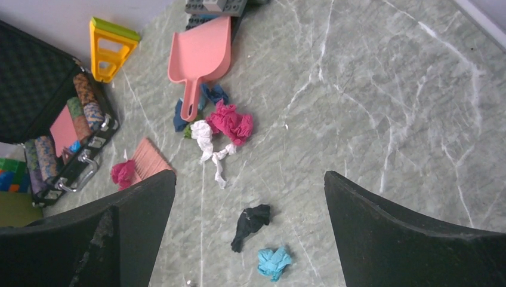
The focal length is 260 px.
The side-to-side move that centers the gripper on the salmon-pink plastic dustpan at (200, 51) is 107 mm left.
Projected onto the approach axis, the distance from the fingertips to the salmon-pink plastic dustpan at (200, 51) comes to 372 mm.
